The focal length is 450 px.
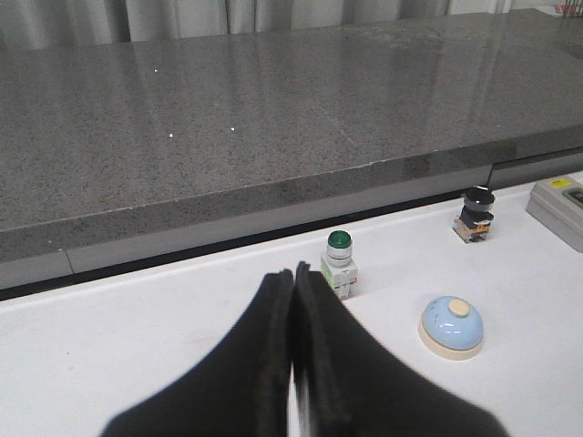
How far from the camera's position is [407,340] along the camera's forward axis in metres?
0.465

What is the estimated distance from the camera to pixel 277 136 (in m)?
0.631

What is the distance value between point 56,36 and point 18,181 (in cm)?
59.4

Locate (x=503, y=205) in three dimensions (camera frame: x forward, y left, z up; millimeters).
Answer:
(654, -307, -10)

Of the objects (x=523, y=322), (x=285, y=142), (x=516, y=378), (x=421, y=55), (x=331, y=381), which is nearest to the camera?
(x=331, y=381)

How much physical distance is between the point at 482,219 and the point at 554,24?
0.797 metres

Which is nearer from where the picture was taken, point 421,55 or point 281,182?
point 281,182

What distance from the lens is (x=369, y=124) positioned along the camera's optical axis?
2.159 feet

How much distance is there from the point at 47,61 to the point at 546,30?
109.4cm

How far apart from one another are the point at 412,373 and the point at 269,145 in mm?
549

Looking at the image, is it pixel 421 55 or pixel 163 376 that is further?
pixel 421 55

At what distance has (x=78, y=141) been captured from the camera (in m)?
0.619

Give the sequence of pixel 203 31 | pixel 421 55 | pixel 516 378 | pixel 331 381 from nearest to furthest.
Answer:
1. pixel 331 381
2. pixel 516 378
3. pixel 421 55
4. pixel 203 31

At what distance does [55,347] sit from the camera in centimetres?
45.7

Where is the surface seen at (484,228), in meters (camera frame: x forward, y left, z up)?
(0.575, -0.246, -0.039)

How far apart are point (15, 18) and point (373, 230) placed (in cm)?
87.3

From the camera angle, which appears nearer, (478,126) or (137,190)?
(137,190)

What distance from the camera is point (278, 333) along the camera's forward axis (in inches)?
3.48

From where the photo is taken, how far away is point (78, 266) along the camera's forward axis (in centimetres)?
52.8

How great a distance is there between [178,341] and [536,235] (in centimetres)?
47.3

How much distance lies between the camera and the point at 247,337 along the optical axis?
0.280 feet

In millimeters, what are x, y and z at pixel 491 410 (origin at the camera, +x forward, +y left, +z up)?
(403, -178, -190)

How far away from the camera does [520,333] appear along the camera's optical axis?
0.470 metres
